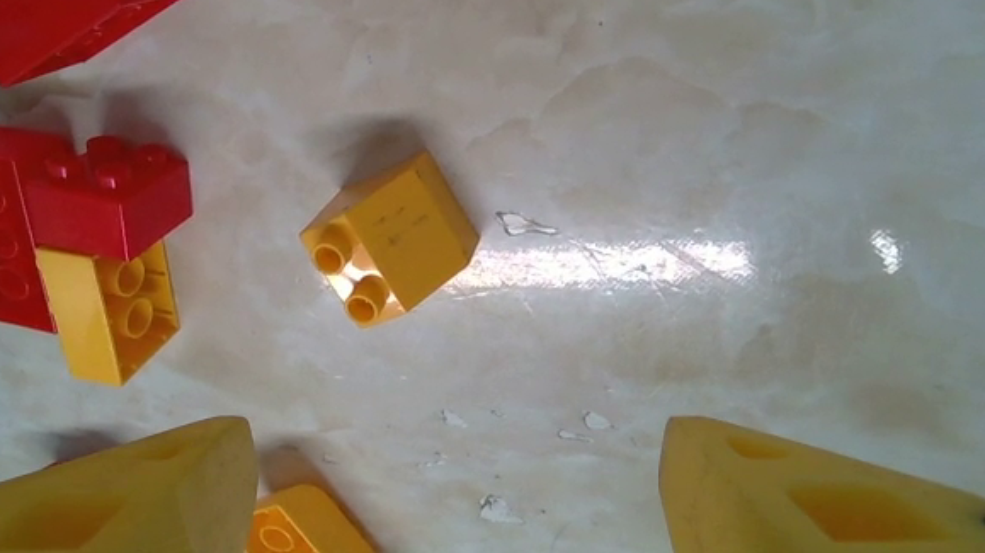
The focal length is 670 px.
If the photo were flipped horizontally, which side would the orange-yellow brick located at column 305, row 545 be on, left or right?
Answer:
right
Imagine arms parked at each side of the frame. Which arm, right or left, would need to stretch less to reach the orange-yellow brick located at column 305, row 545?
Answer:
left
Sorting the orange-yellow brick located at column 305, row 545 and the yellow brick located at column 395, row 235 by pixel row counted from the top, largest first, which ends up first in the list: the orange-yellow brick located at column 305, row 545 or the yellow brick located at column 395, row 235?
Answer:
the orange-yellow brick
